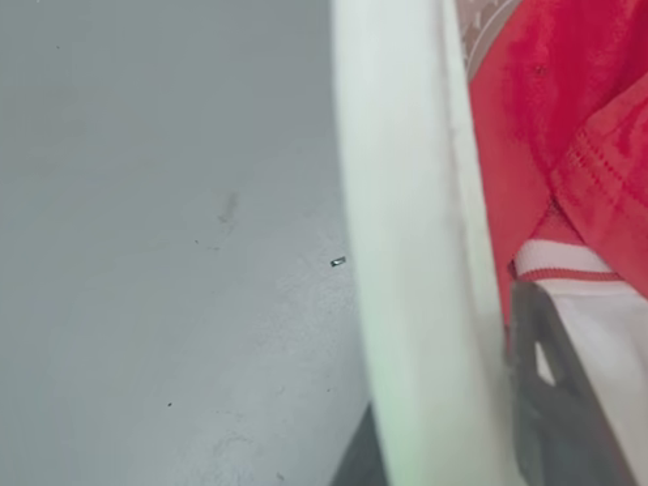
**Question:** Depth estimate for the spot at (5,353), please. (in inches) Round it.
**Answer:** 9 inches.

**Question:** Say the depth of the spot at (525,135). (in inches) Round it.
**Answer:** 7 inches.

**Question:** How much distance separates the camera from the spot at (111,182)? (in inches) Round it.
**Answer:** 9 inches.

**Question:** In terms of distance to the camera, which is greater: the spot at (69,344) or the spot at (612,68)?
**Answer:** The spot at (69,344).

